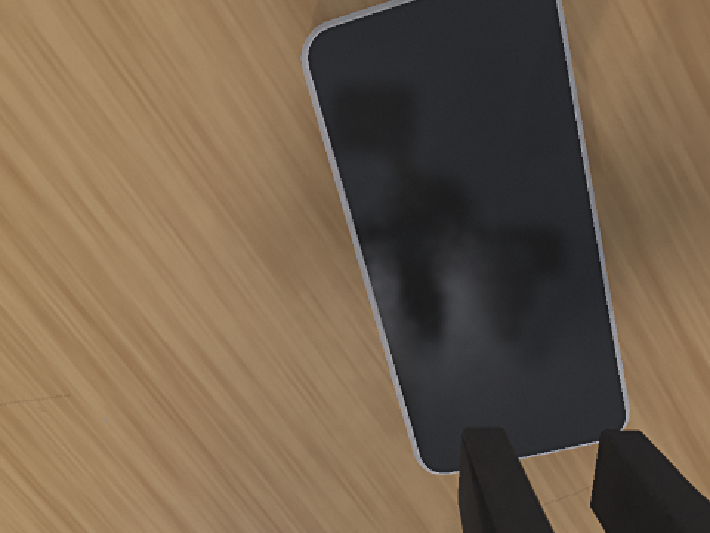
Report the depth value at the phone at pixel 474,213. I need it in m.
Answer:
0.146
How far into the scene is point 564,518, counting from the camera, in m?
Answer:
0.182
How far off is the phone at pixel 474,213 from point 372,354, in m?
Answer:
0.057
how far away is point 372,354 from the camera in this shot
I need it in m.
Answer:
0.168
What depth would a depth sensor at the camera report for point 314,88, in m?
Answer:
0.139
